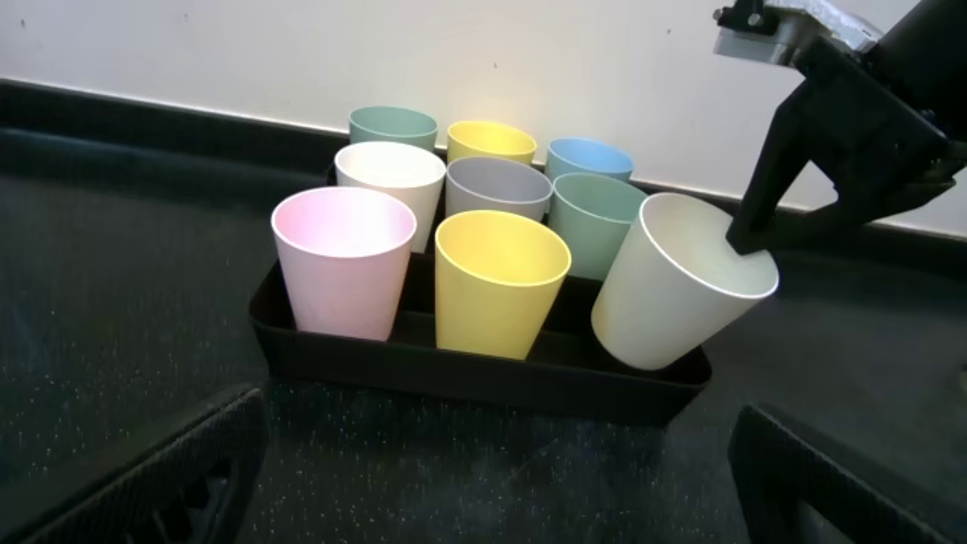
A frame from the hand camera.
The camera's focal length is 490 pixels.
As the crow flies, the worktop at pixel column 123, row 227 to the cups at pixel column 502, row 284 is 0.329 m.
The cups have a depth from the camera of 0.247 m.
Between the worktop and the shallow black plastic tray, the nearer to the camera turns out to be the shallow black plastic tray.
